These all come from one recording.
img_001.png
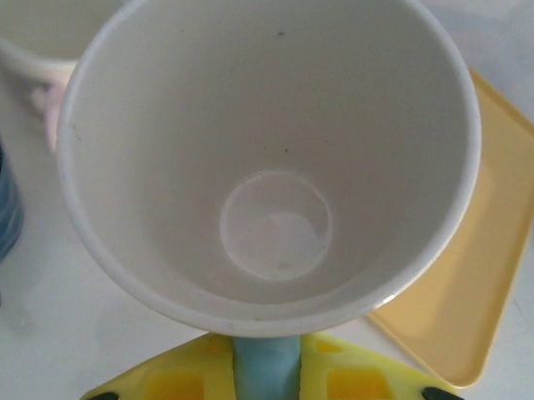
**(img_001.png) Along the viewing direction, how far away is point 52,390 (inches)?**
8.9

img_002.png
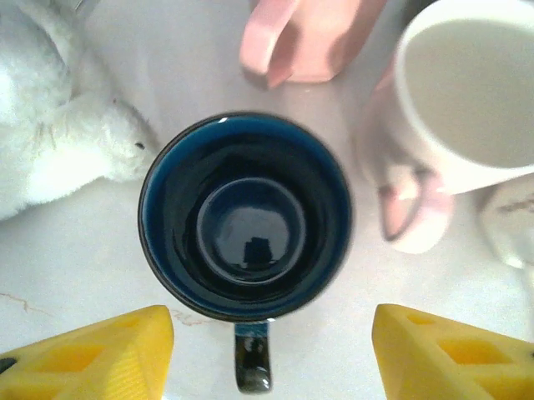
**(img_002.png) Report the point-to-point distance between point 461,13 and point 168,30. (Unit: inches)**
7.8

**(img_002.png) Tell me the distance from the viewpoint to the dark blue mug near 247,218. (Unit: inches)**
8.1

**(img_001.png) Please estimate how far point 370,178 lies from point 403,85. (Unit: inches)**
1.2

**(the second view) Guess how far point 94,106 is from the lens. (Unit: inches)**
7.0

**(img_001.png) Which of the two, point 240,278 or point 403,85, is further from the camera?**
point 240,278

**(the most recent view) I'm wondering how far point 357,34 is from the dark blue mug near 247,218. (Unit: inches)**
4.9

